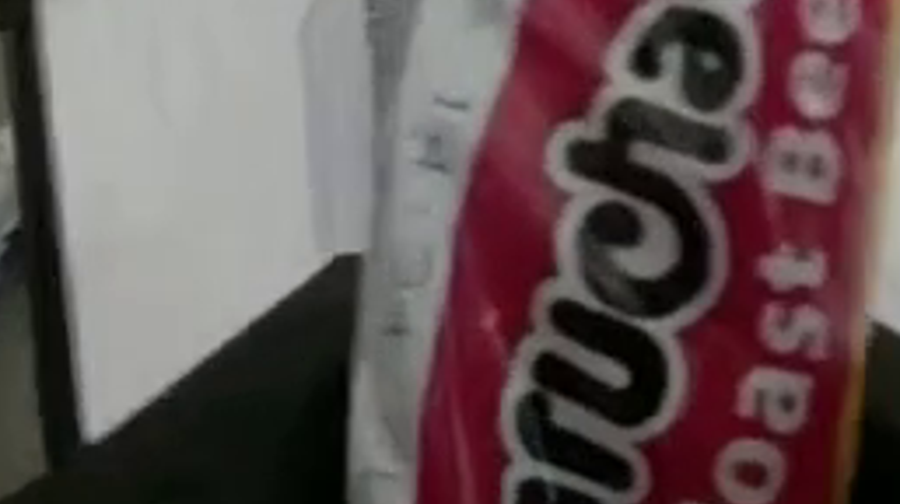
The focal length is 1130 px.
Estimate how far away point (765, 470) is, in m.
0.066
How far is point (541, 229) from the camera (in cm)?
6.8
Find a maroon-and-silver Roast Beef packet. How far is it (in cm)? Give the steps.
Pixel: (646, 96)
Opposite edges: (370, 65), (888, 124)
Span in pixels = √((888 − 370)² + (124 − 65)²) = 521 px
True span ≈ 3.4 cm
Depth = focal length × true span / span in pixels = 1130 × 3.4 / 521 = 7.4 cm
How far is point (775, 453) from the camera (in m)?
0.066
